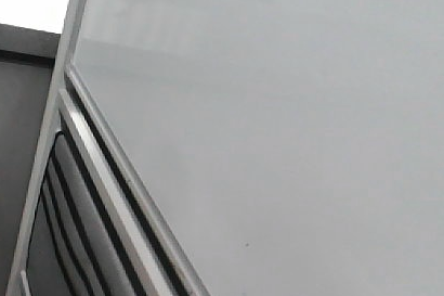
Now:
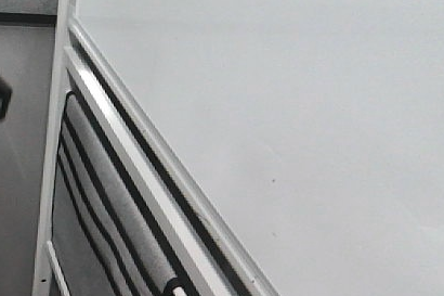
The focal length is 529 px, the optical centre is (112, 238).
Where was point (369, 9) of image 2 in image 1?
[343, 108]
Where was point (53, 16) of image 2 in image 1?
[51, 59]
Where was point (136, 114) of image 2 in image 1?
[123, 163]
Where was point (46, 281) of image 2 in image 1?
out of view
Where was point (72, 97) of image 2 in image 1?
[61, 136]
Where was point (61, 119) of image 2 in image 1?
[48, 155]
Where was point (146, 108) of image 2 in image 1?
[133, 159]
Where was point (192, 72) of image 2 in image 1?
[179, 133]
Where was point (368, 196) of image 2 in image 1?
[330, 272]
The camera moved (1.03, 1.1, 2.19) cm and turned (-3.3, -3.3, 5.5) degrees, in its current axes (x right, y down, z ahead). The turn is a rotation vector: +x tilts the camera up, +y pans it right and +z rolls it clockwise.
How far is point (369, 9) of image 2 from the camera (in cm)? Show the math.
Match in image 1: (343, 108)
Lens distortion: small
Without the rotation = (343, 108) rotated by (3.3, 3.3, -5.5) degrees = (369, 47)
Parallax in y = 47 - 9 = 38 px
Pixels from centre = 47 - 238 = -191 px
Depth = (focal length * move down - pixels from centre * move ahead) / parallax = (529 * 1.1 - (-191) * 2.19) / 38 = (581.9 - (-418.29)) / 38 = 1000.19 / 38 = 26.3 cm
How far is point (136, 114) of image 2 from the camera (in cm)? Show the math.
Match in image 1: (123, 163)
Lens distortion: small
Without the rotation = (123, 163) rotated by (3.3, 3.3, -5.5) degrees = (145, 129)
Parallax in y = 129 - 114 = 15 px
Pixels from centre = 129 - 238 = -109 px
Depth = (focal length * move down - pixels from centre * move ahead) / parallax = (529 * 1.1 - (-109) * 2.19) / 15 = (581.9 - (-238.71)) / 15 = 820.61 / 15 = 54.7 cm
